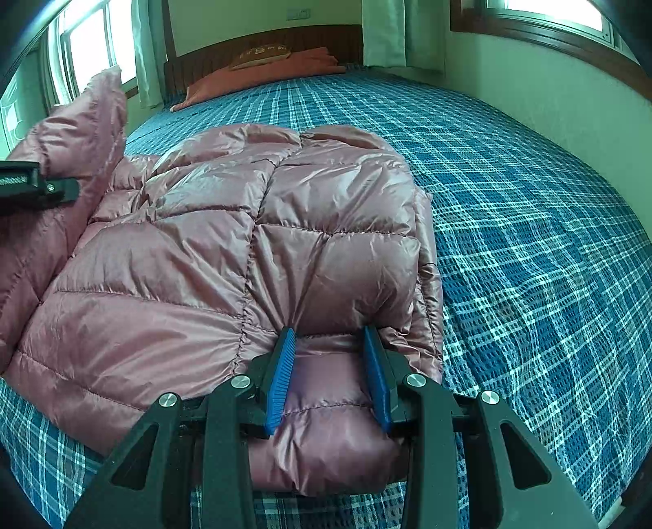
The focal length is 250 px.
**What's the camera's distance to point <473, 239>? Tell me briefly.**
It's roughly 172 mm from the lens.

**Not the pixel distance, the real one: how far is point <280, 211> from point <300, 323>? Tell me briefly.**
Close to 55 mm.

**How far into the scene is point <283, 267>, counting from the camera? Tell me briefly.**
Roughly 111 mm.

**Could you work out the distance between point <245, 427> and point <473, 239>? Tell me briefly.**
roughly 193 mm

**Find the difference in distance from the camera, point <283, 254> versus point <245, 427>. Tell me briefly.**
My estimate is 53 mm.

